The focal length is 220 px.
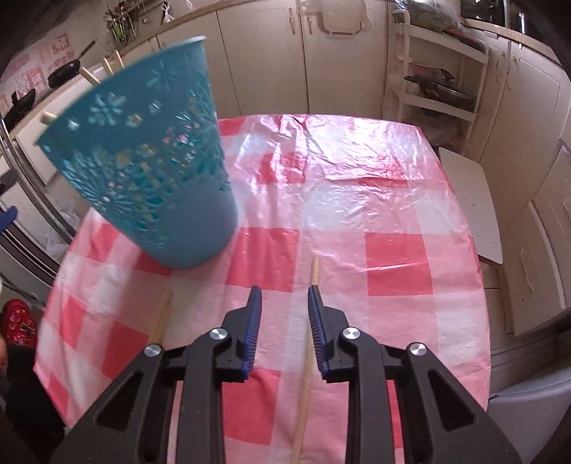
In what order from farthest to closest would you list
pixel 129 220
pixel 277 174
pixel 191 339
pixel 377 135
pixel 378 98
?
1. pixel 378 98
2. pixel 377 135
3. pixel 277 174
4. pixel 191 339
5. pixel 129 220

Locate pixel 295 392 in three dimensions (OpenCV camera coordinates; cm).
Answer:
(0.6, 9.7, 11.4)

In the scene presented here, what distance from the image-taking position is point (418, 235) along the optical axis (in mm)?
167

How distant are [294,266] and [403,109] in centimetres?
82.5

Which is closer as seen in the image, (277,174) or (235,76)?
(277,174)

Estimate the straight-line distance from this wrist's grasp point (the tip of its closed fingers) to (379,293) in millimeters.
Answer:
69

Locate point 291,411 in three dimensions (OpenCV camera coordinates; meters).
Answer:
(0.004, 0.108, 0.106)

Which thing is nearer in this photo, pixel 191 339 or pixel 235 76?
pixel 191 339

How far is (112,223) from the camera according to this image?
116 mm

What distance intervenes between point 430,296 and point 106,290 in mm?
300

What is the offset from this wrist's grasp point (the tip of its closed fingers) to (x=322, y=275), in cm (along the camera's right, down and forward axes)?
(2.7, -1.0, 3.1)

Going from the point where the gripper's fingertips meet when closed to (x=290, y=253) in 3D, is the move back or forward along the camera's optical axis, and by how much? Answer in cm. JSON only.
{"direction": "forward", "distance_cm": 4.5}

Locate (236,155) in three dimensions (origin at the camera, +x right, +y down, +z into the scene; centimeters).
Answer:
(-6.2, -10.6, 26.2)

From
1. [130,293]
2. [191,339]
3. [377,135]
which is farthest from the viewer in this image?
[377,135]

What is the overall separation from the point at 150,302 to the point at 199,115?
6.11 inches

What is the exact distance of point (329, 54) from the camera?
685 millimetres

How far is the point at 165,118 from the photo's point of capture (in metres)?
0.082

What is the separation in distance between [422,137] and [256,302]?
0.313 m

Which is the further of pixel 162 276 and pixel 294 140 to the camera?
pixel 294 140

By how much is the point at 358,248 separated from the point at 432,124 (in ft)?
3.063

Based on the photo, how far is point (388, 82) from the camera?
71.7 cm

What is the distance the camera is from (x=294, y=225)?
7.46 inches

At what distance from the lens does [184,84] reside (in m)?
0.079

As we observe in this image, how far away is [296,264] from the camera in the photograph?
0.169 m

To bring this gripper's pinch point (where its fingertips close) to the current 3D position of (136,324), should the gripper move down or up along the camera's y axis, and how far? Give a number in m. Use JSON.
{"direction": "down", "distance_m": 0.038}

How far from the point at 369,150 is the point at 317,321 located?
225mm

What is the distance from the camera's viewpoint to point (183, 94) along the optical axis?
0.083m
